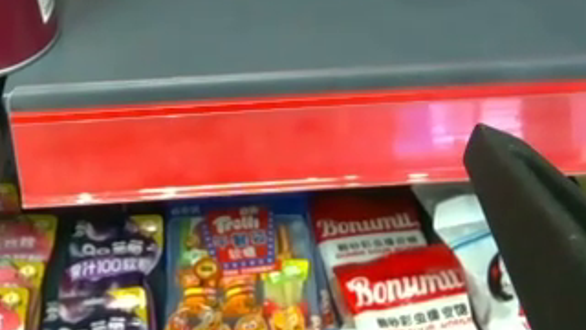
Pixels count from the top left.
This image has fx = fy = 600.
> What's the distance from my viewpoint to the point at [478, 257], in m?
~0.652 m
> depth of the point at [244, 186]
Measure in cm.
~25.4 cm
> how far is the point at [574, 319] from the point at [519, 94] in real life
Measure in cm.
~18.1 cm
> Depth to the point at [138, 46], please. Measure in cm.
~26.1 cm
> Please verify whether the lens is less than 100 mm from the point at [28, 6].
No
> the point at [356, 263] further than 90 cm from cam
No
